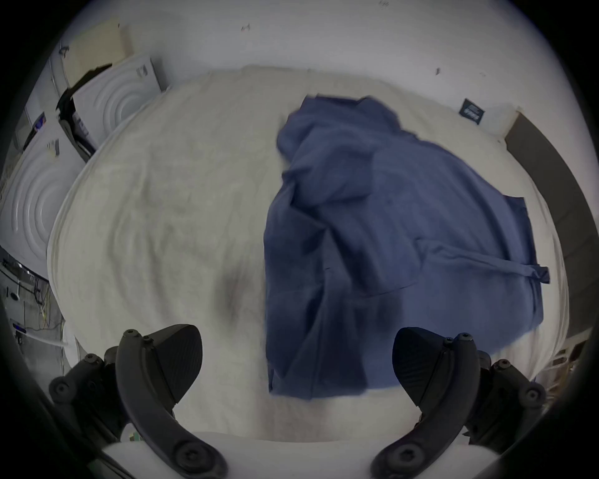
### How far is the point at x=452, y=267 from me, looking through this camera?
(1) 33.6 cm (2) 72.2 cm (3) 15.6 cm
3

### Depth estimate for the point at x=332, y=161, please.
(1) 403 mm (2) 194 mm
2

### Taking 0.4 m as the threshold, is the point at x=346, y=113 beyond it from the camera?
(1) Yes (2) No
2

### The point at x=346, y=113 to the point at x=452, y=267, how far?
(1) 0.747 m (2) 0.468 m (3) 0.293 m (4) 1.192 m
3

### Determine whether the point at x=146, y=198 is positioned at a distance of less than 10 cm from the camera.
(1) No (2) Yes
1

